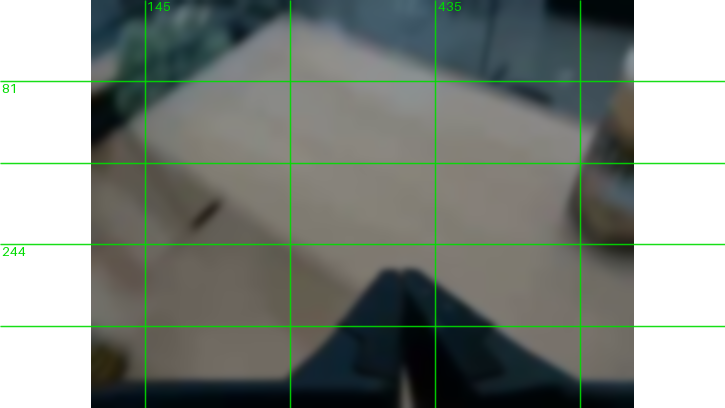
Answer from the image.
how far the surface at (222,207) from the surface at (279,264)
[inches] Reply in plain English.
They're about 4.2 in apart.

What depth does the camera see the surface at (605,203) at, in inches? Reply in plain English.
I'd say 8.5 in.

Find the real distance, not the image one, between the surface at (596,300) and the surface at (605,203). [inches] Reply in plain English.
Roughly 2.3 in in a straight line.

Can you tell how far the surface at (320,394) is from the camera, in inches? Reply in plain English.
It's about 1.4 in away.

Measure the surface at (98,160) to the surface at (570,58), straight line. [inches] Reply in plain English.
Straight line: 70.7 in.

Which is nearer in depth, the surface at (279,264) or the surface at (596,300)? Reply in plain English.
The surface at (596,300) is closer.

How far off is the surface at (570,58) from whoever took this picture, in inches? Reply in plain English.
Somewhere near 71.3 in.

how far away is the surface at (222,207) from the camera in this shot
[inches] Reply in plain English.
The surface at (222,207) sits about 19.8 in away.

